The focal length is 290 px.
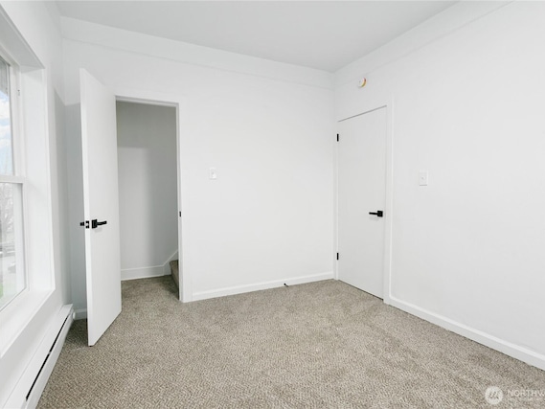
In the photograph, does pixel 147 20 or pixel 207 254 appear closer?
pixel 147 20

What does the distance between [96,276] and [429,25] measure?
3248mm

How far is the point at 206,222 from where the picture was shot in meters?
2.88

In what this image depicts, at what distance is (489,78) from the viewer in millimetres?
2000

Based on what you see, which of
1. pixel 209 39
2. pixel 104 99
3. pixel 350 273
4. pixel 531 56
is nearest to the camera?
pixel 531 56

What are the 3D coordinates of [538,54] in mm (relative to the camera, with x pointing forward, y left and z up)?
(1769, -1612, 911)

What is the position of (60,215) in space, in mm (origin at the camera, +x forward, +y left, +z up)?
(2137, 1608, -87)

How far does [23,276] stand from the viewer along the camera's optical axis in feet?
5.77

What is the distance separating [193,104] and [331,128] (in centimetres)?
165

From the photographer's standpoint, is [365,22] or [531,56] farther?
[365,22]

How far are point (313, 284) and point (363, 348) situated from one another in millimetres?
1351

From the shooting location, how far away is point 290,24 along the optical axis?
2.44 meters

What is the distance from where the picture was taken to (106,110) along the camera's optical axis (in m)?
2.29

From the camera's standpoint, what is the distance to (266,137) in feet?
10.3

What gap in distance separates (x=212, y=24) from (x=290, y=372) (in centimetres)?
271

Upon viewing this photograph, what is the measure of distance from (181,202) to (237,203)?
57 centimetres

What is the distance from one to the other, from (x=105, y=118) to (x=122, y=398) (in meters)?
1.96

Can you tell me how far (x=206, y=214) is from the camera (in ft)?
9.44

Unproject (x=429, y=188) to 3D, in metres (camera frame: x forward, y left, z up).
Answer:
(2.40, -1.30, 0.14)

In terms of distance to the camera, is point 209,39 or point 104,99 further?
point 209,39

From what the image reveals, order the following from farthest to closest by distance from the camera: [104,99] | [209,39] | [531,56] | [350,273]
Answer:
[350,273] → [209,39] → [104,99] → [531,56]

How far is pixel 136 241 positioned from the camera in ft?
11.9

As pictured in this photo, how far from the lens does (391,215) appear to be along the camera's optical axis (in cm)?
274
